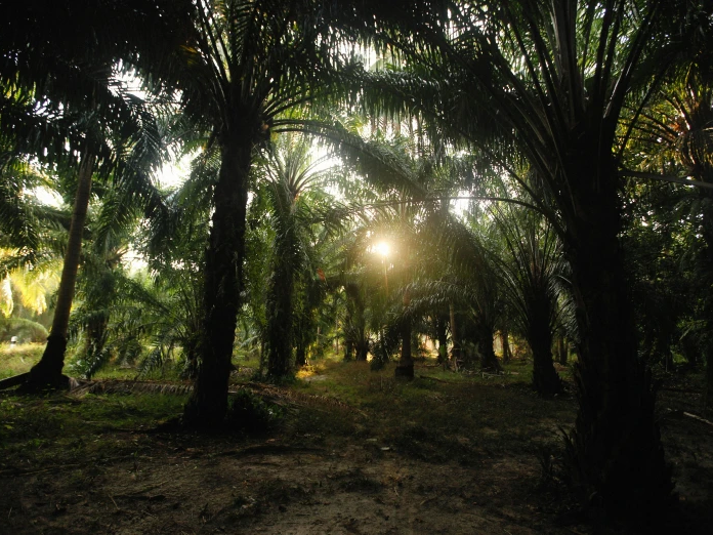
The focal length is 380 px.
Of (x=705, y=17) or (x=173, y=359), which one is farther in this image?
(x=173, y=359)

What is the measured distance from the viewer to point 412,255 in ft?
32.5

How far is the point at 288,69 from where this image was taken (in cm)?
570

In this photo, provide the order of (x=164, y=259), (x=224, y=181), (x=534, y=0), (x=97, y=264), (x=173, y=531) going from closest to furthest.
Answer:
(x=173, y=531)
(x=534, y=0)
(x=224, y=181)
(x=164, y=259)
(x=97, y=264)

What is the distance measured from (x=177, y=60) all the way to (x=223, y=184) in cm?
166

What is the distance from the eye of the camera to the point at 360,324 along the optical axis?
690 inches

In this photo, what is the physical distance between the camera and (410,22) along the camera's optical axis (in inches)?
183

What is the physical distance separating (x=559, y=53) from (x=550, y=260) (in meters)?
6.26

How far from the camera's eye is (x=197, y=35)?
4986 mm

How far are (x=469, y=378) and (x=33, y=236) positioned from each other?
1285 centimetres

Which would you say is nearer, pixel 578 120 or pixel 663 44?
pixel 578 120

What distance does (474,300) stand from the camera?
13126 millimetres

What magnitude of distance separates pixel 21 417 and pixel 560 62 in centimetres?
789

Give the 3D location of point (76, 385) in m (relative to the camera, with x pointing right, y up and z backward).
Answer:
(-5.43, -2.29, -7.24)

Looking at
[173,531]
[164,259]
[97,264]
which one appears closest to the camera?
[173,531]

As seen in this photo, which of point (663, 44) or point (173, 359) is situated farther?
point (173, 359)

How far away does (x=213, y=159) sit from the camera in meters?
9.49

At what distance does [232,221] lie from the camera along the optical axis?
18.3ft

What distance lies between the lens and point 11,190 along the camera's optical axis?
873 cm

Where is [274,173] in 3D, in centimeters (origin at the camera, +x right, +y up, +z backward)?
(-210, 238, -964)

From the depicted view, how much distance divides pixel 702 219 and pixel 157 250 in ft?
33.9

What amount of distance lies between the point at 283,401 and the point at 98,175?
17.2 feet

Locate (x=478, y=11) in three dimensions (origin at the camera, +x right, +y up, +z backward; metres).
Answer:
(1.53, 3.20, -4.82)
